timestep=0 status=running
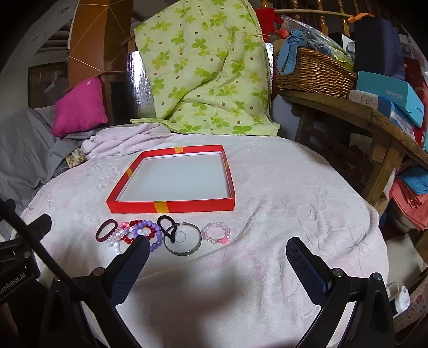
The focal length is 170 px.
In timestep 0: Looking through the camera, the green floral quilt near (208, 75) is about eighty-two centimetres away.
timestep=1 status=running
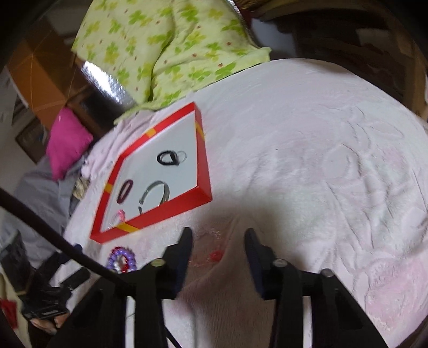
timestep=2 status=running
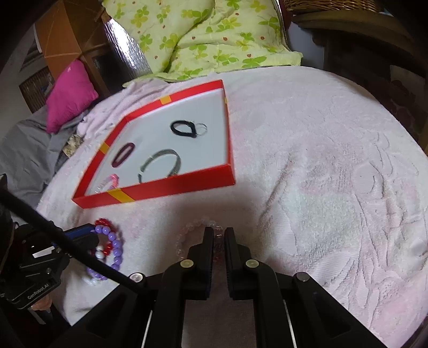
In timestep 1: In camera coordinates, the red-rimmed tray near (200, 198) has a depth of eighteen centimetres.
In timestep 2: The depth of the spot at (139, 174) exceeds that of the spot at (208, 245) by eleven centimetres.
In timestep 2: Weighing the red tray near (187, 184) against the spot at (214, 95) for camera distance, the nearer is the red tray near (187, 184).
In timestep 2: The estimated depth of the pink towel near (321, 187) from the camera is fourteen centimetres.
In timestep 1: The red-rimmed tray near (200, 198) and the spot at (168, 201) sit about four centimetres from each other.
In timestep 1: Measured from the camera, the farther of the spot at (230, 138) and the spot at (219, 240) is the spot at (230, 138).
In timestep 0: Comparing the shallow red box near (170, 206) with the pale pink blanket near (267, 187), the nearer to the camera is the shallow red box.
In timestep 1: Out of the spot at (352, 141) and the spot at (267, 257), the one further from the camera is the spot at (352, 141).
